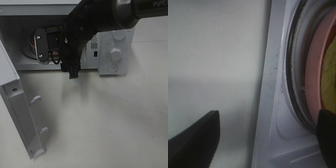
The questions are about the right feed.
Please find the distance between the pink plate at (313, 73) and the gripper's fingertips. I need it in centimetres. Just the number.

9

